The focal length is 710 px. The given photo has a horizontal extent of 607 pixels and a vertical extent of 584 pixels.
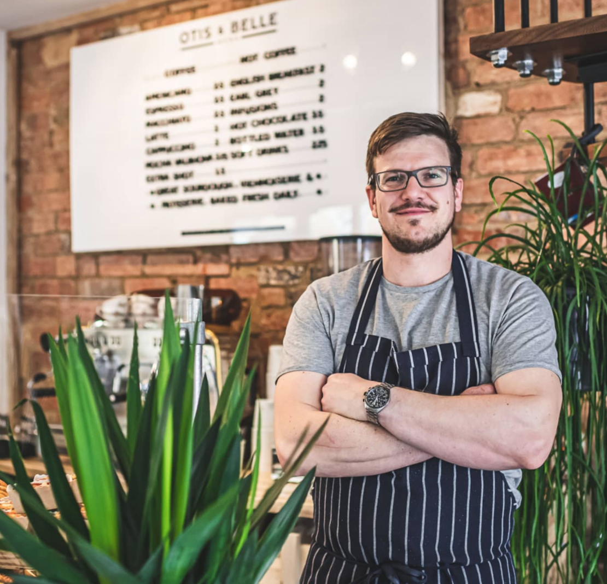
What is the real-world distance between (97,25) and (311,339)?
105 inches

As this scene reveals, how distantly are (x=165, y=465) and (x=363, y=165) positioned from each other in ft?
7.33

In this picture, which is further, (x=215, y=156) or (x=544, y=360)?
(x=215, y=156)

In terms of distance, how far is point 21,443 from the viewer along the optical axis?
224 cm

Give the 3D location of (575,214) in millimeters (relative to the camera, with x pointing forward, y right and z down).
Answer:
(1673, 641, -182)

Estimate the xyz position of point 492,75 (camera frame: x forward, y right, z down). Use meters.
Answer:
(2.50, 0.66, -0.76)

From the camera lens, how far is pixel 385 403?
131cm

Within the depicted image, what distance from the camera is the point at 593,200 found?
5.32ft

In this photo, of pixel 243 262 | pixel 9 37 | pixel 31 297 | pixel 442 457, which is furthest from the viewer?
pixel 9 37

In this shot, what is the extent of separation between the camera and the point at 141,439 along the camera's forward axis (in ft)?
2.05

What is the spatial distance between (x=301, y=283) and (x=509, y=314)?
157 centimetres

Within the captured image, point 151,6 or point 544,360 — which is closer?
point 544,360

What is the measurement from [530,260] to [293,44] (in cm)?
164

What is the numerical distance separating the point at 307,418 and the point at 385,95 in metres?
1.63

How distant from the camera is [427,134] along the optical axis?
58.5 inches

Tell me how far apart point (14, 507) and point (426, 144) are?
1020mm

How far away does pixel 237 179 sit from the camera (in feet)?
9.97

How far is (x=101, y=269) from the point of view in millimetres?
3430

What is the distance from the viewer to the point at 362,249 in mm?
2391

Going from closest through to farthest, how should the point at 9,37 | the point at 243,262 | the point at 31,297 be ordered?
1. the point at 31,297
2. the point at 243,262
3. the point at 9,37

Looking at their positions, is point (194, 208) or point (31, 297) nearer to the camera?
point (31, 297)

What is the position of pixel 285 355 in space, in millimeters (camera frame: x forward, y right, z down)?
(1507, -39, 134)

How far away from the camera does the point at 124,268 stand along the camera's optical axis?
3363 millimetres
